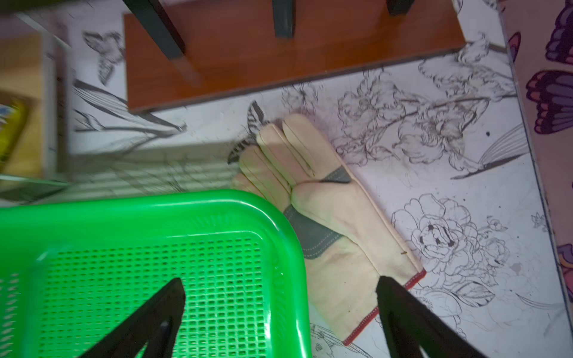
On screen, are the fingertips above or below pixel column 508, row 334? Above.
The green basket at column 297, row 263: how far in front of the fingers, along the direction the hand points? Approx. 50 mm.
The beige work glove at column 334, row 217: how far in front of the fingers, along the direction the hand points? Approx. 133 mm.
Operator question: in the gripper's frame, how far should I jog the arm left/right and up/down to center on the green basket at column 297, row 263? 12 mm to the right, then 40 mm down.
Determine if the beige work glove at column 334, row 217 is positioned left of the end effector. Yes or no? No
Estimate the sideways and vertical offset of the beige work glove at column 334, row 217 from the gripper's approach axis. 62 mm to the right, then 61 mm down.
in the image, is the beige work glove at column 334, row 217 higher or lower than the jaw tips Higher.
